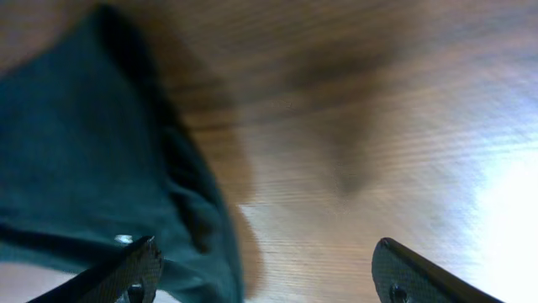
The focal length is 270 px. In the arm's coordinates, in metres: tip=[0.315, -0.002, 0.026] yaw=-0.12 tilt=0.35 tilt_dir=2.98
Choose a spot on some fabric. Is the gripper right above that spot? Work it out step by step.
Fabric: pixel (107, 182)
Where the gripper would land: (294, 196)
Gap right in the image ~ -0.115 m
Gap up in the image ~ -0.014 m (measured parallel to the ground, though from here the point appears above the landing spot)
Image right, in the arm's axes = (cos(yaw), sin(yaw)) = (cos(-0.12), sin(-0.12)) = (0.993, -0.120)
Image up, in the arm's axes = (-sin(yaw), cos(yaw)) = (0.120, 0.993)
Move = gap right * image right + gap up * image up = -0.115 * (0.993, -0.120) + (-0.014) * (0.120, 0.993) = (-0.116, 0.000) m
Target = tip + move = (0.315, -0.002) + (-0.116, 0.000) = (0.199, -0.002) m
Distance to move = sqrt((-0.116)**2 + 0.000**2) = 0.116 m
Lined up (within 0.02 m)? 0.116 >= 0.02, so no
